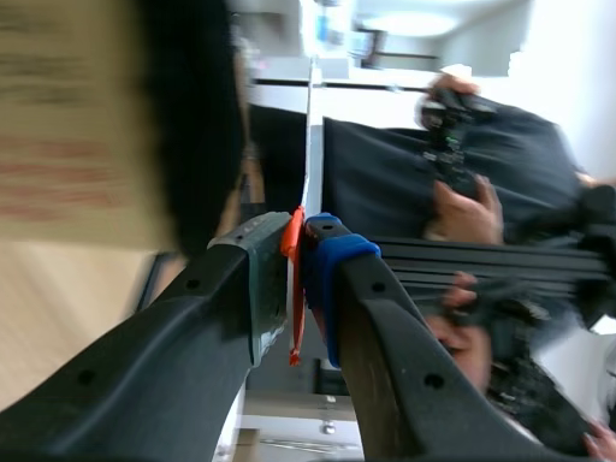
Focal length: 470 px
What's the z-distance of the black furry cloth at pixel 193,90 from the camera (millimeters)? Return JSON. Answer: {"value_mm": 123}
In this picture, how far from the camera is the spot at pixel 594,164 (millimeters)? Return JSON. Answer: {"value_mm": 2524}
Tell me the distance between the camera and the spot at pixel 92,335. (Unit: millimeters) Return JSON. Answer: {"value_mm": 317}
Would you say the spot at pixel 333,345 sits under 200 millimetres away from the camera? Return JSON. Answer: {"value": true}
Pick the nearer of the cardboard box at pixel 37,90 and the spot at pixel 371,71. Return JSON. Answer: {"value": "cardboard box at pixel 37,90"}
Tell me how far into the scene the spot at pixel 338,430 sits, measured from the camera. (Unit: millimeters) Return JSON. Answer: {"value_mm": 2540}
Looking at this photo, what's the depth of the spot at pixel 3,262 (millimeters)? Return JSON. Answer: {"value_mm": 227}
